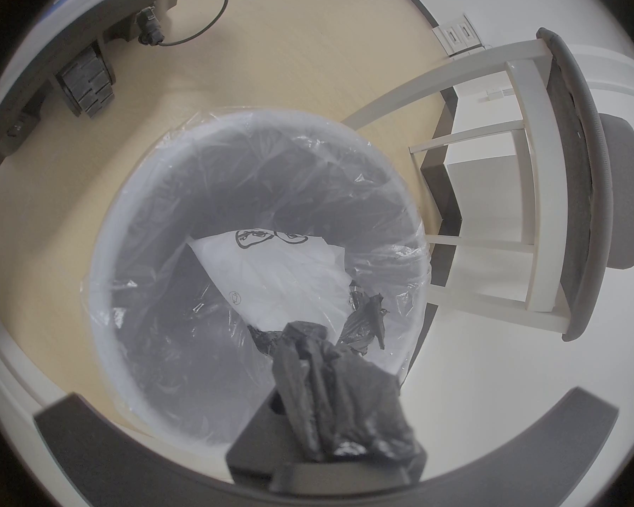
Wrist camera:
### Which is nearest the camera out of point x=185, y=124 and point x=453, y=313?
point x=185, y=124

### Which one's nearer, point x=175, y=159 or point x=347, y=85?
point x=175, y=159

### Is point x=381, y=208 more than 60 millimetres from where the picture was taken? Return a boolean.
True

### Point x=452, y=335: more than 800 millimetres from the lens or not? Return a boolean.
False

### Distance from camera to point x=374, y=138: does it exceed 600 millimetres? Return a boolean.
False

